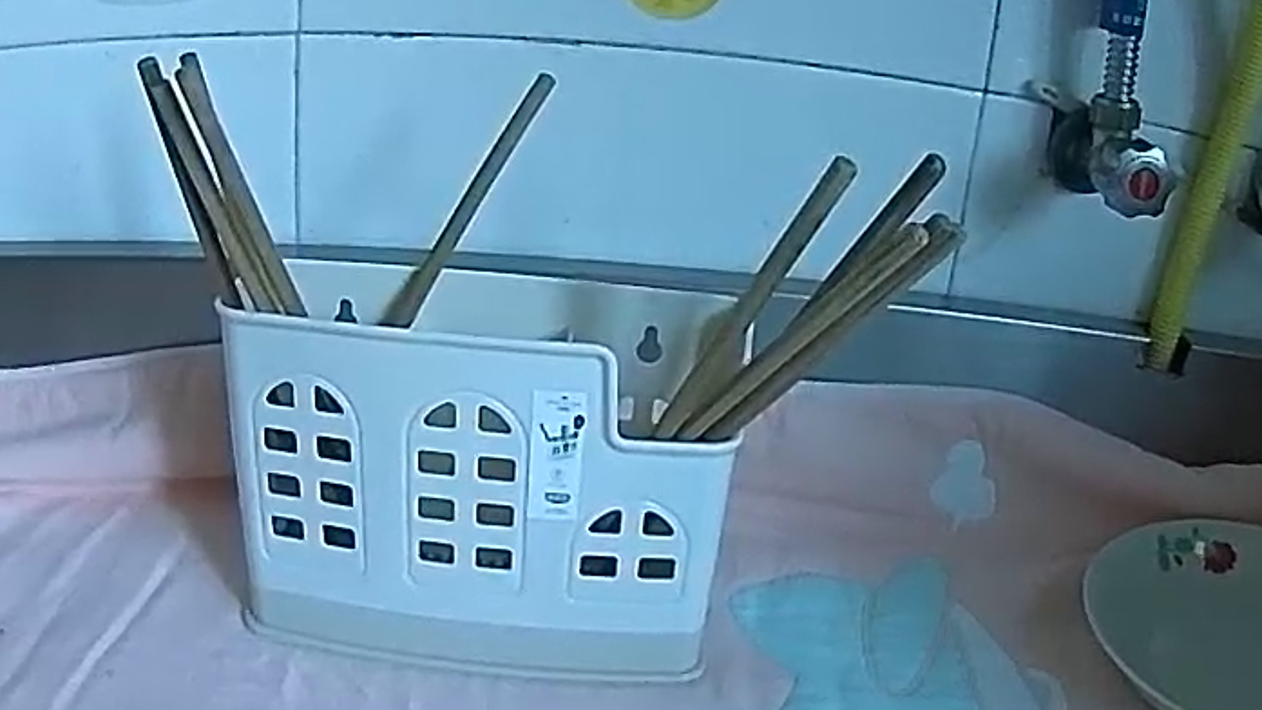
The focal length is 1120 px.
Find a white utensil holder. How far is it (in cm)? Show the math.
Location: (448, 493)
Opposite edges: (233, 449), (728, 491)
Apparent size = √((728 − 233)² + (491 − 449)²) = 497 px
Physical size ≈ 18.8 cm
Depth = focal length × physical size ÷ apparent size = 1120 × 18.8 ÷ 497 = 42.4 cm
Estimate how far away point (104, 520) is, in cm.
50.2
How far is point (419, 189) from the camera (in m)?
0.521
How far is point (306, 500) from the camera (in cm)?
41.4
